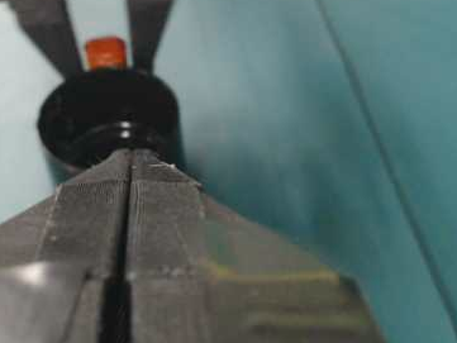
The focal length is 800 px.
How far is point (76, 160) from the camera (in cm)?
42.3
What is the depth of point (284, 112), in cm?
47.6
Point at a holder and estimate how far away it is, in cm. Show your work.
Position in the image: (108, 114)
Edge pixels: (36, 121), (178, 113)
Size in the image = √((178 − 36)² + (121 − 113)²) = 142 px
Real size ≈ 7.2 cm
Distance = focal length × real size ÷ size in the image = 800 × 7.2 ÷ 142 = 40.6 cm
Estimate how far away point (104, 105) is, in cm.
42.9
